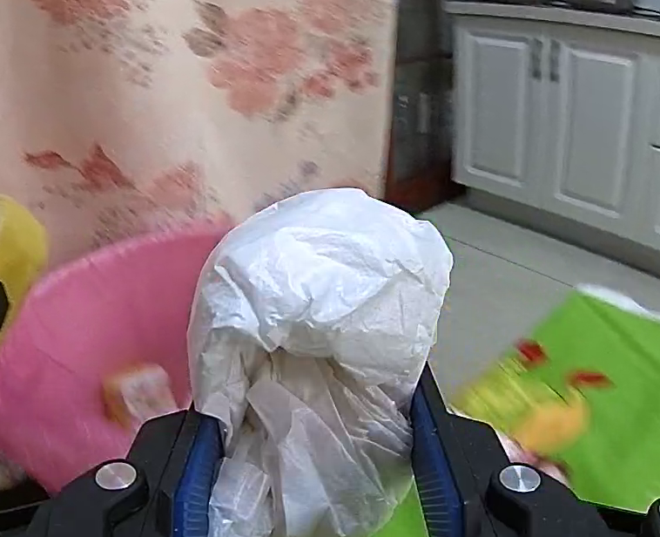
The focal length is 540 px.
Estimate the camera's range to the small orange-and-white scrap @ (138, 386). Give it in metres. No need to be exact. about 0.40 m
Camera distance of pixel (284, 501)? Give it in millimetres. about 95 mm
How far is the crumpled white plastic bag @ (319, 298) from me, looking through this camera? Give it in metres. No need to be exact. about 0.10 m
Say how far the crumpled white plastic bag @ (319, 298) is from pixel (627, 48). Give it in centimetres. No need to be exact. about 163 cm
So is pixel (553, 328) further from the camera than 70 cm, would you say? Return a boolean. false
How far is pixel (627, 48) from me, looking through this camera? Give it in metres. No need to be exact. about 1.30 m
